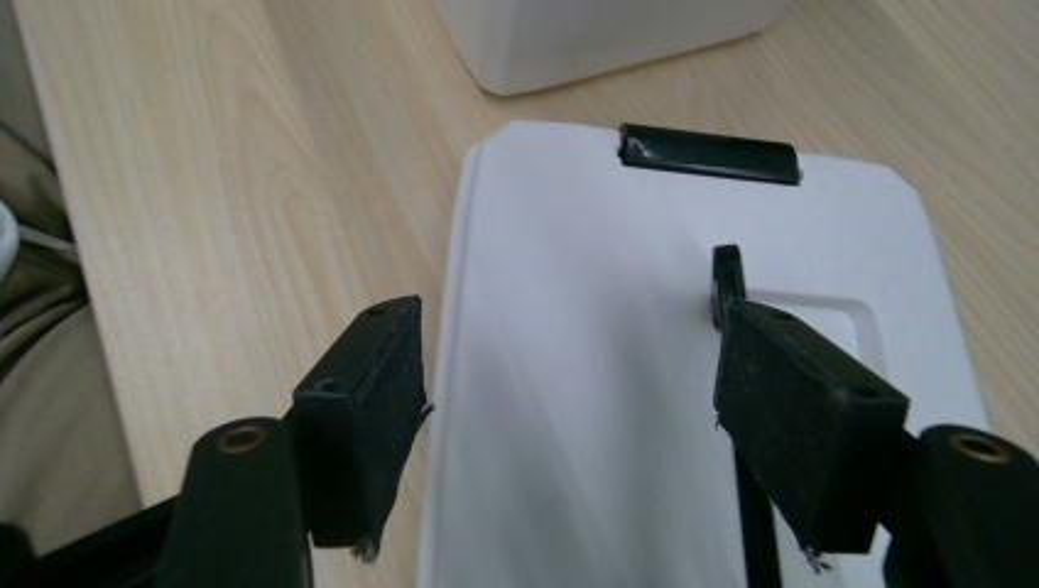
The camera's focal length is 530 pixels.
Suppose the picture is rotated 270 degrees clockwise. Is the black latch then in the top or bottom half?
top
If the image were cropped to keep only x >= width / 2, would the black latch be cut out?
no
